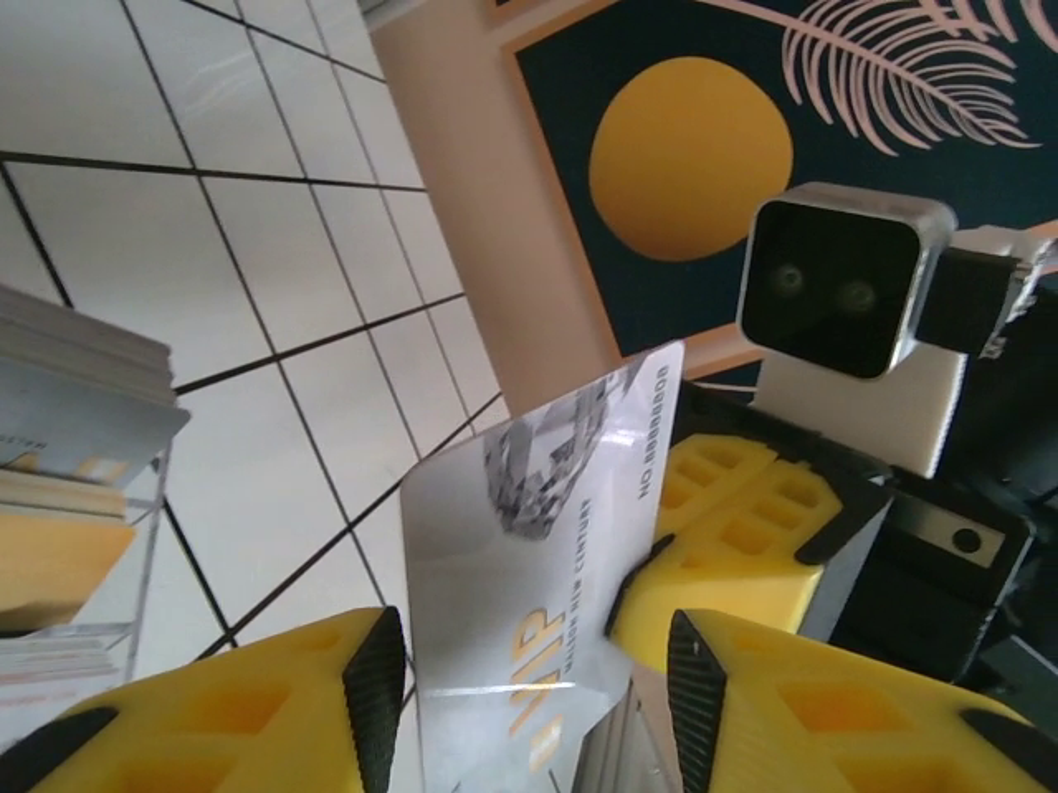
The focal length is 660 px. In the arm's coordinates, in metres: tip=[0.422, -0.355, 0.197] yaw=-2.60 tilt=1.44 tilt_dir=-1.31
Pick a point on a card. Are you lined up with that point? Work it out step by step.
Card: pixel (546, 564)
Spot straight below the gripper: (512, 643)
Error right in the image ≈ -0.004 m
Error up in the image ≈ 0.008 m
Image right, in the arm's axes = (cos(yaw), sin(yaw)) = (cos(-2.60), sin(-2.60)) = (-0.857, -0.516)
Image up, in the arm's axes = (-sin(yaw), cos(yaw)) = (0.516, -0.857)
Move = error right × image right + error up × image up = -0.004 × (-0.857, -0.516) + 0.008 × (0.516, -0.857) = (0.008, -0.005) m
Goal = tip + move = (0.422, -0.355) + (0.008, -0.005) = (0.430, -0.360) m
Distance to move = √(0.008² + (-0.005)²) = 0.009 m
Lined up (within 0.02 m)? 0.009 < 0.02, so yes
